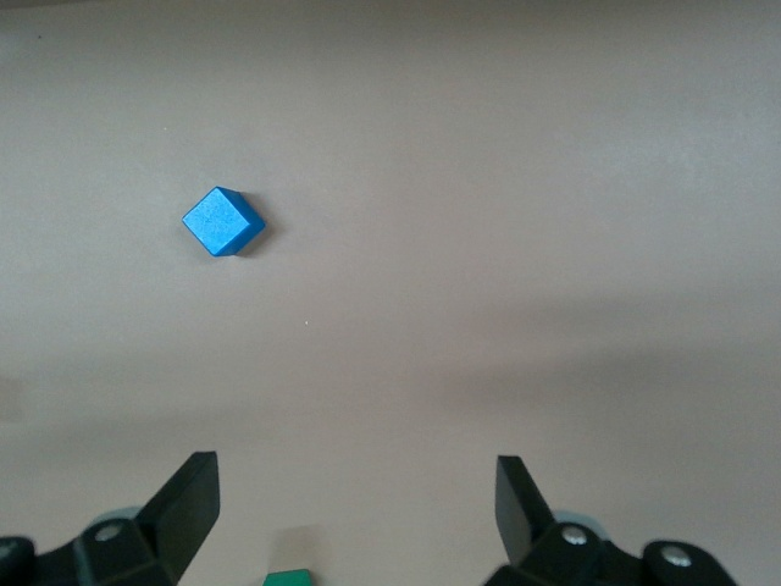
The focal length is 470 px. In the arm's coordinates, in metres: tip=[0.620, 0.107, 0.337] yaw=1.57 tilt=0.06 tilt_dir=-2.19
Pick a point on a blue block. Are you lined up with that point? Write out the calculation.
Blue block: pixel (221, 220)
Spot straight below the gripper: (395, 324)
Offset right in the image ≈ -0.160 m
Offset up in the image ≈ 0.108 m
Image right, in the arm's axes = (cos(yaw), sin(yaw)) = (cos(1.57), sin(1.57)) = (0.001, 1.000)
Image up, in the arm's axes = (-sin(yaw), cos(yaw)) = (-1.000, 0.001)
Move = offset right × image right + offset up × image up = -0.160 × (0.001, 1.000) + 0.108 × (-1.000, 0.001) = (-0.108, -0.160) m
New position = tip + move = (0.620, 0.107) + (-0.108, -0.160) = (0.512, -0.053) m
Distance to move = √((-0.108)² + (-0.160)²) = 0.193 m
Lined up (within 0.02 m)? 0.193 ≥ 0.02, so no
